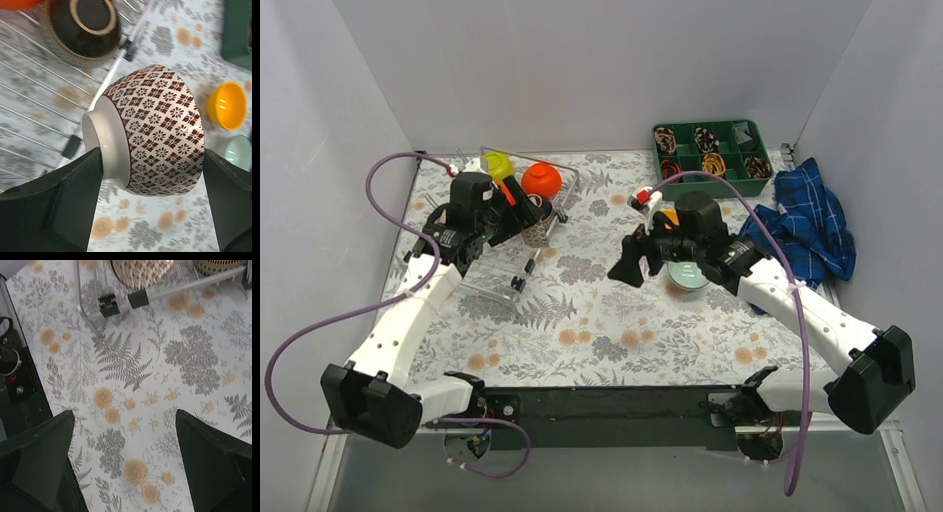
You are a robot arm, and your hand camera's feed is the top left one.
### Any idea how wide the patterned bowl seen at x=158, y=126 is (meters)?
0.066 meters

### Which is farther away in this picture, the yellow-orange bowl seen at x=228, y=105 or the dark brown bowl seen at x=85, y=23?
It would be the yellow-orange bowl.

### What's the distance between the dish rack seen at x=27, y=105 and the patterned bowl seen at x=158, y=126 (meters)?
Around 0.264 meters, point to point.

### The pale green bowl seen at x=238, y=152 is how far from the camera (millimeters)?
I'd estimate 530 millimeters.

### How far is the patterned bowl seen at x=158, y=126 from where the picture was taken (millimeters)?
The depth is 123 millimeters.

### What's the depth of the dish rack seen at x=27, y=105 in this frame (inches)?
Depth: 11.9 inches.

